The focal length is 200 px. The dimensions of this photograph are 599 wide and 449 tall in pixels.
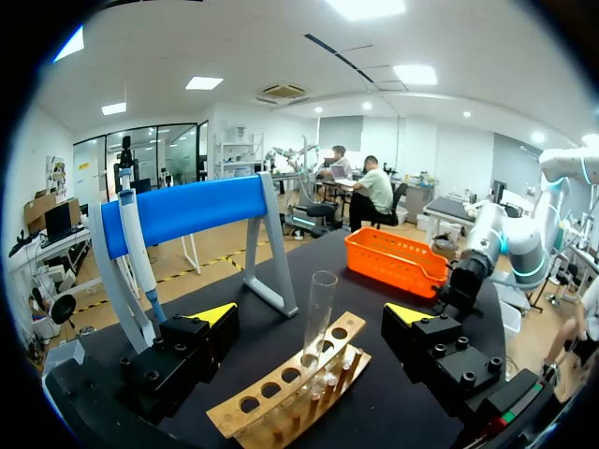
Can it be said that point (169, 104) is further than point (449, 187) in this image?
No

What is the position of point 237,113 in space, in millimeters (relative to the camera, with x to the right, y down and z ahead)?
(-1800, -3023, 4120)

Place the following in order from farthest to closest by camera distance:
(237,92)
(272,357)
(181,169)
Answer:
(181,169)
(237,92)
(272,357)

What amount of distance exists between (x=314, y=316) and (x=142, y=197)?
0.808 feet

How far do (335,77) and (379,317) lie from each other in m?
3.708

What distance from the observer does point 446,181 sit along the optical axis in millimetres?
3955

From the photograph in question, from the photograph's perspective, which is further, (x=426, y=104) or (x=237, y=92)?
(x=237, y=92)

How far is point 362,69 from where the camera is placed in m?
2.233

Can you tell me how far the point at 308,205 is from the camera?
3.071m

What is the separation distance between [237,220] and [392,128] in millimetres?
5615

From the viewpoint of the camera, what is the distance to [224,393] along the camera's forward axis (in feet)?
0.657

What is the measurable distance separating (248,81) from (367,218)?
3229 mm

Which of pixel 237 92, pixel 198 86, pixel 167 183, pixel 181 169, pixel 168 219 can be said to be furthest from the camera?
pixel 181 169

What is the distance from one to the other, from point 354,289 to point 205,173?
19.526ft

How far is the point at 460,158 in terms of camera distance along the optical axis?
3.552m

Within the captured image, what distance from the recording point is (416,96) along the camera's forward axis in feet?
8.778

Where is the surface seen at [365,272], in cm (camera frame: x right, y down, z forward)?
(15.7, 10.9, 52.6)

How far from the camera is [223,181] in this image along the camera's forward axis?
271 mm

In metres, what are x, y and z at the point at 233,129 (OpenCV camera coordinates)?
(-1.788, -2.474, 4.026)

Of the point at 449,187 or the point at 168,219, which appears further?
the point at 449,187

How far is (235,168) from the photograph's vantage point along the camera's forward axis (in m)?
4.361

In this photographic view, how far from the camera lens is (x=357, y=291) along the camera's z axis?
0.460m

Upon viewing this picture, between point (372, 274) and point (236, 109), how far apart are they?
5.188 meters
